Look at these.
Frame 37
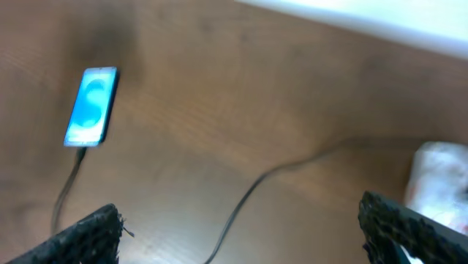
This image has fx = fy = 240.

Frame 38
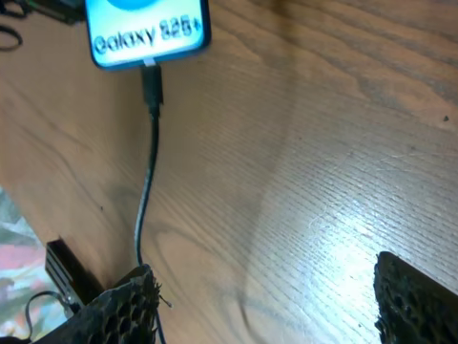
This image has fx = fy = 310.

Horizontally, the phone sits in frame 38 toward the left.
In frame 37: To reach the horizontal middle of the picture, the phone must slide right.
